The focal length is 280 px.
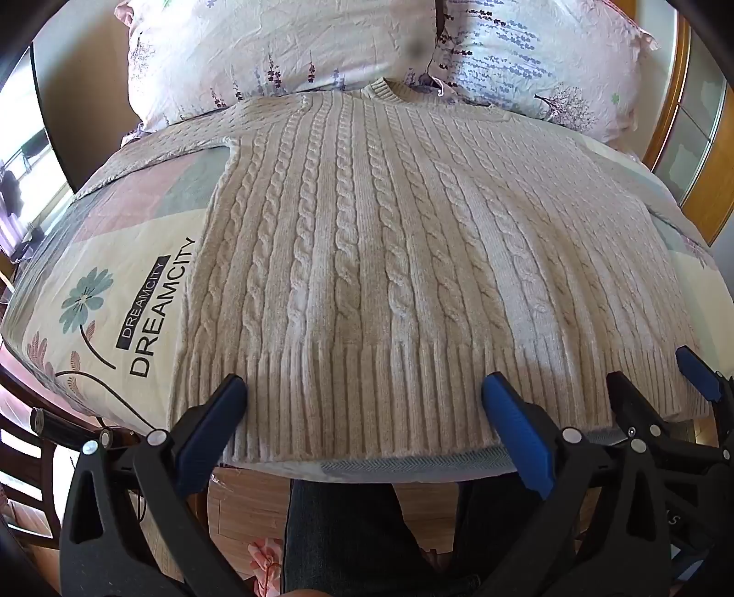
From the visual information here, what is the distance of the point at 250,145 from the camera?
8.49 inches

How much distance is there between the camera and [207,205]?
0.191m

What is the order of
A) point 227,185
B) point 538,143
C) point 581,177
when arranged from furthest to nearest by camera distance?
point 538,143 → point 581,177 → point 227,185

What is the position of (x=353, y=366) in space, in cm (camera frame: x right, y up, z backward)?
(-0.4, -2.5, -10.3)

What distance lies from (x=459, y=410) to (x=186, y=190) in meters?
0.269

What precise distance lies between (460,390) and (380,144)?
0.208 m

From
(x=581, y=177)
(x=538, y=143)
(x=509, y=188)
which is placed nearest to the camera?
(x=509, y=188)

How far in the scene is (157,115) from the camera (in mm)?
316

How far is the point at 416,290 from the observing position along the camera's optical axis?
12.2 centimetres

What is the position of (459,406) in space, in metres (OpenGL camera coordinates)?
(0.035, -0.040, -0.096)

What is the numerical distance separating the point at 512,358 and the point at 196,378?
0.130 meters

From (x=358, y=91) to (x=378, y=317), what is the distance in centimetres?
39.7

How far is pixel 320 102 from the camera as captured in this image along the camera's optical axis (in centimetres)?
31.2

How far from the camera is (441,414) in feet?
0.310

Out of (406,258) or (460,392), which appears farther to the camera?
(406,258)

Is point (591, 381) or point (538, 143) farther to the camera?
point (538, 143)

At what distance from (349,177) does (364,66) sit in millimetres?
296

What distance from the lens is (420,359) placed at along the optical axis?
0.345ft

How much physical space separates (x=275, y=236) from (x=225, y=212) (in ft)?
0.142

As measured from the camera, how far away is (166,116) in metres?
0.327

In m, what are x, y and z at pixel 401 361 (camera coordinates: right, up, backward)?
(0.014, -0.023, -0.105)

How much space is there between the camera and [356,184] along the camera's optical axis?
171mm

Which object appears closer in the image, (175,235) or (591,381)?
(591,381)
